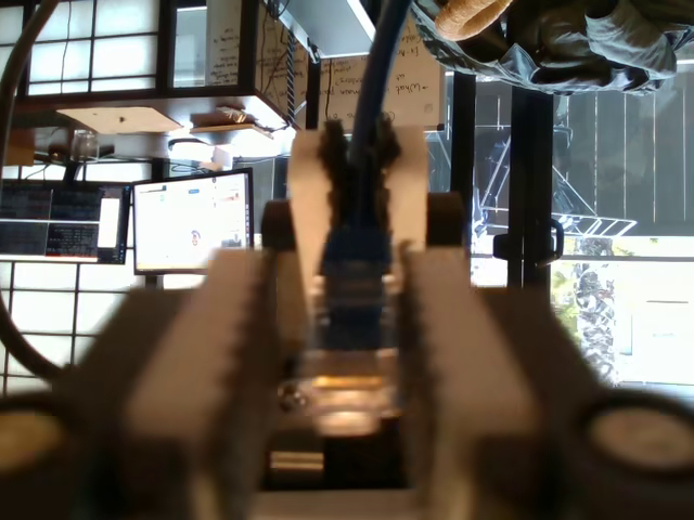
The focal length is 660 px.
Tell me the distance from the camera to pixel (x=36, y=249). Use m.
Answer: 2.33
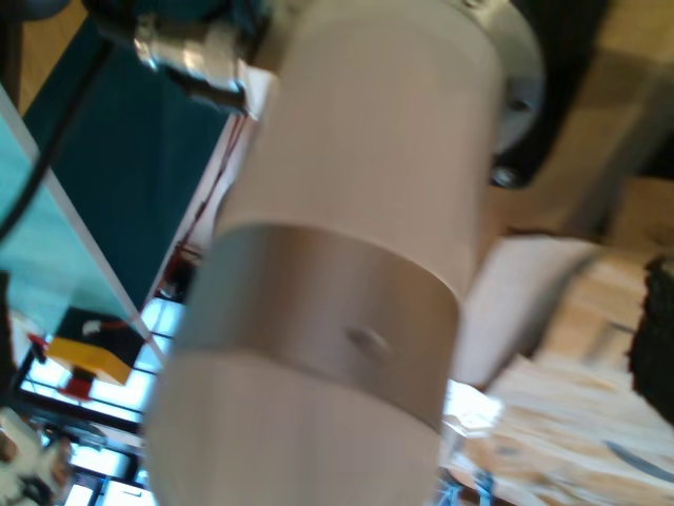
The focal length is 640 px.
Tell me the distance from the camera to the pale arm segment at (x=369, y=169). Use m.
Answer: 0.19
